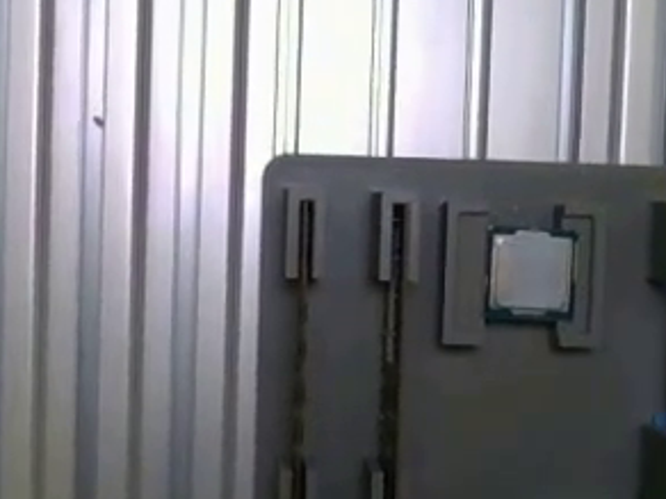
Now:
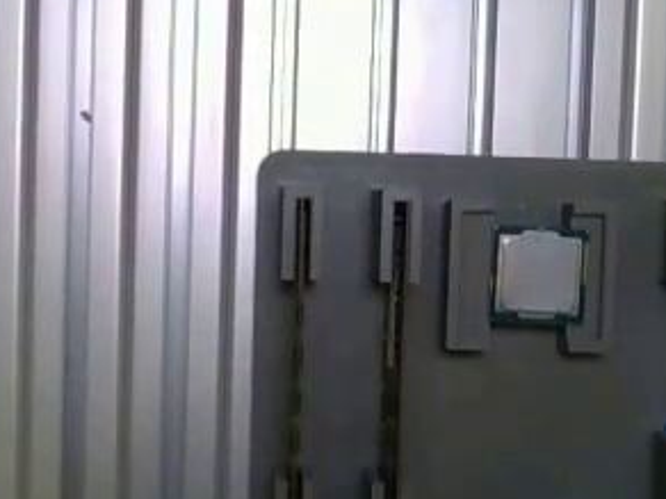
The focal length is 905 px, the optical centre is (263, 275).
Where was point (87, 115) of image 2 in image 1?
[100, 120]
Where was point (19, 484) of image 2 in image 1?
[34, 473]
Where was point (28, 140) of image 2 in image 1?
[43, 144]
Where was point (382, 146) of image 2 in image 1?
[381, 150]
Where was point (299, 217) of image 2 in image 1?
[303, 218]
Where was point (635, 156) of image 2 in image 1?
[623, 158]
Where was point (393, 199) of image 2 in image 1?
[392, 201]
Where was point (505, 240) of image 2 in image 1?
[498, 240]
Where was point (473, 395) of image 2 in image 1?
[468, 388]
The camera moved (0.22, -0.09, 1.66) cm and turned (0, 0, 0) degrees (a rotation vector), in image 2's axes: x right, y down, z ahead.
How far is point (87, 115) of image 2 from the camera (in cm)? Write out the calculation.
Same point in image 1: (100, 120)
Lens distortion: small
Corrected for the turn = (100, 120) rotated by (0, 0, 0) degrees = (100, 120)
Parallax in x = 100 - 87 = 13 px
Pixels from centre = 100 - 263 = -163 px
Depth = (focal length * move right - pixels from centre * move ahead) / parallax = (905 * 0.22 - (-163) * 1.66) / 13 = (199.1 - (-270.58)) / 13 = 469.68 / 13 = 36.1 cm
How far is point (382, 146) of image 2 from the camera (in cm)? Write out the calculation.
Same point in image 1: (381, 150)
Lens distortion: small
Corrected for the turn = (381, 150) rotated by (0, 0, 0) degrees = (381, 150)
Parallax in y = 150 - 146 = 4 px, too small to triangulate
Estimated depth: about 35.5 cm
